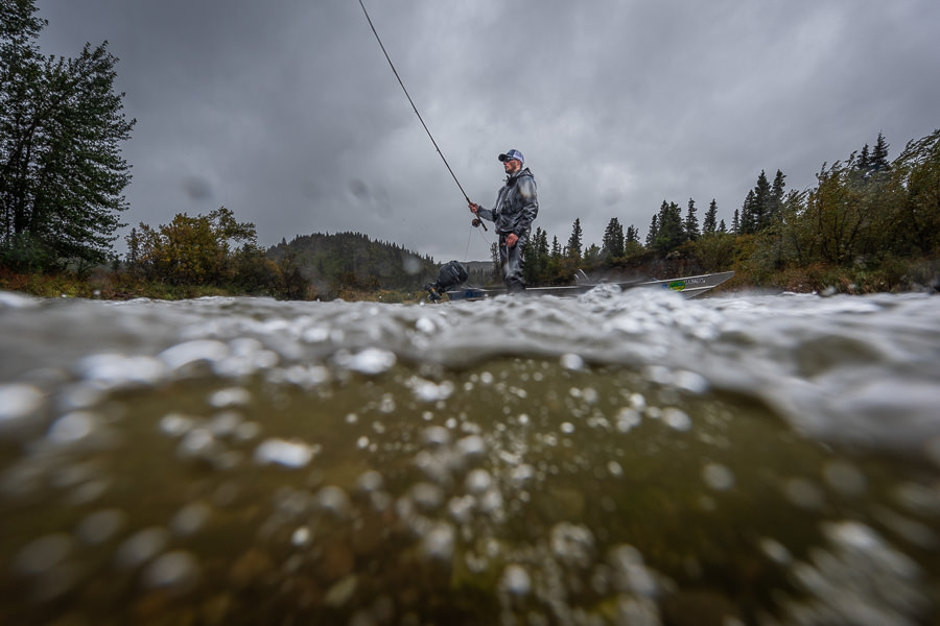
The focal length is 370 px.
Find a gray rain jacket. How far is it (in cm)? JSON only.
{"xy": [514, 206], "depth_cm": 438.7}
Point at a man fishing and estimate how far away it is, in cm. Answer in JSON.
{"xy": [513, 217], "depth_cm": 441.2}
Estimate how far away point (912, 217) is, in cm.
414.5
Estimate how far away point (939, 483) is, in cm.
126.2
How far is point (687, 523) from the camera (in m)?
1.262
